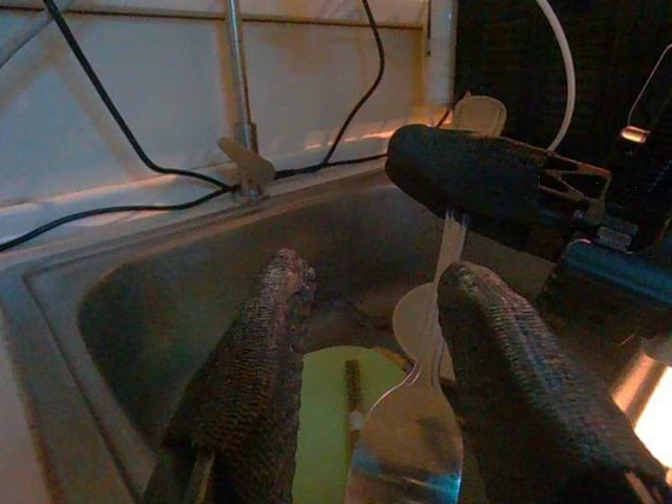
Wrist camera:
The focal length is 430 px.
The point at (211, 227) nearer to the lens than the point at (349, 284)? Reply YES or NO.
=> YES
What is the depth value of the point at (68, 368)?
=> 9.9 inches
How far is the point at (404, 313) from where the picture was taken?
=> 19.9 inches
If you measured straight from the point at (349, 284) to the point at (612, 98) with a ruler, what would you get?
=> 14.8 inches
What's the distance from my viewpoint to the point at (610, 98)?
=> 18.3 inches
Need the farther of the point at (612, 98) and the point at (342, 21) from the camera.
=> the point at (342, 21)
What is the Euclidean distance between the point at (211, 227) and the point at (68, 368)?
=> 8.6 inches
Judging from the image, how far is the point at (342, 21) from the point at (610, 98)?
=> 13.8 inches
